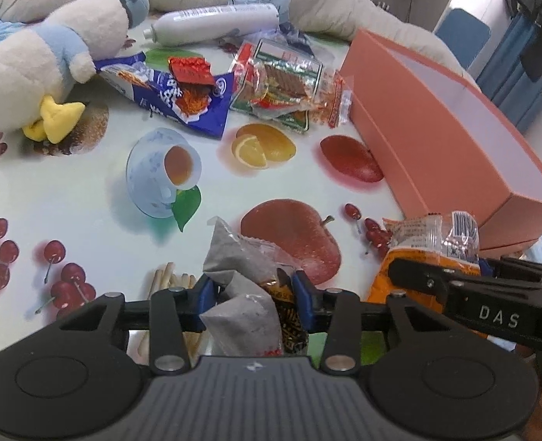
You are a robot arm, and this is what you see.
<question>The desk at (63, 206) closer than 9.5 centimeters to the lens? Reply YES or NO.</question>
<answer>NO</answer>
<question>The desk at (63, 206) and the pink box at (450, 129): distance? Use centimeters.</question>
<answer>35 centimeters</answer>
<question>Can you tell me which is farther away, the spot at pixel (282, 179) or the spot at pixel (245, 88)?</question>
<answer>the spot at pixel (245, 88)</answer>
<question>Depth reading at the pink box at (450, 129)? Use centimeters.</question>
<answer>23 centimeters</answer>
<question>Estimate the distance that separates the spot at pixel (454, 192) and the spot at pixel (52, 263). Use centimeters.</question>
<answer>34 centimeters</answer>
